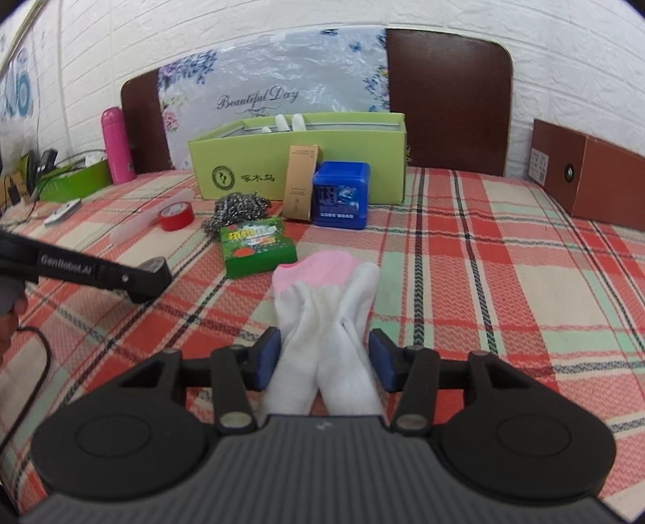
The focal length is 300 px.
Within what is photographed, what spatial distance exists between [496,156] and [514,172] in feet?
0.21

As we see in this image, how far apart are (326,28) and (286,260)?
440 millimetres

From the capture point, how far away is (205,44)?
0.46 metres

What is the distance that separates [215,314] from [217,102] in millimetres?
485

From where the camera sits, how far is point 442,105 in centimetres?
41.4

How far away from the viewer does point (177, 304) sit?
215 mm

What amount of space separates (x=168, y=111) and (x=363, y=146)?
49.7 cm

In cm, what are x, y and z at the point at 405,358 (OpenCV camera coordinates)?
(2.8, 3.3, 9.7)

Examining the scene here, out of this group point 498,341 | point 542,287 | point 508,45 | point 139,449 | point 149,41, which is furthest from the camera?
point 149,41

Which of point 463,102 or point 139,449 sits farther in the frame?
point 463,102

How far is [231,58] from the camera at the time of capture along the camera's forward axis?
17.81 inches

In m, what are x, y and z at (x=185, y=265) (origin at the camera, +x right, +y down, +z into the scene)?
(-0.131, 0.003, 0.261)

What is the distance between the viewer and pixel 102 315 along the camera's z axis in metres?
0.20

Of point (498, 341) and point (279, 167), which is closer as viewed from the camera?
point (498, 341)

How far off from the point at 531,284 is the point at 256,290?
23.1cm

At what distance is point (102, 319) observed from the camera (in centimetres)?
19.8

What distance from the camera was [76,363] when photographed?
0.16m

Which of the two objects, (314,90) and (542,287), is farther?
(314,90)

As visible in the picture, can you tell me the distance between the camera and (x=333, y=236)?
29.5 cm

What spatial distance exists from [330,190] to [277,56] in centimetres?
34.3

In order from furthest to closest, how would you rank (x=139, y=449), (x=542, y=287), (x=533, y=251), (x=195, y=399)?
(x=533, y=251)
(x=542, y=287)
(x=195, y=399)
(x=139, y=449)

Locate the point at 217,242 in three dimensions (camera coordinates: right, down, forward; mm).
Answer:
(-109, -21, 293)

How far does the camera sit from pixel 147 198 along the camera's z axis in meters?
0.44
